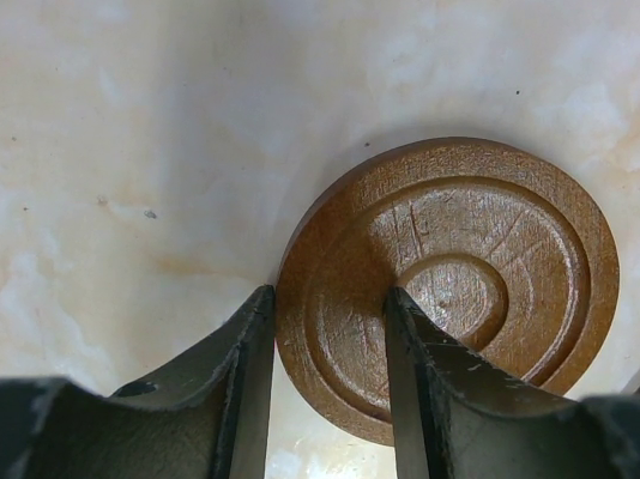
From where the picture was taken, the point at (130, 80) is about 127 millimeters away.
Looking at the point at (357, 392) and the point at (435, 132), the one further back is the point at (357, 392).
Looking through the camera, the point at (255, 423) is about 105 millimeters away.
The point at (234, 88) sits 129 millimeters from the camera.
The point at (210, 393) and the point at (127, 252) differ in depth, and the closer of them is the point at (210, 393).
The vector from the point at (255, 423) to the point at (127, 252) has a length of 71 millimeters.
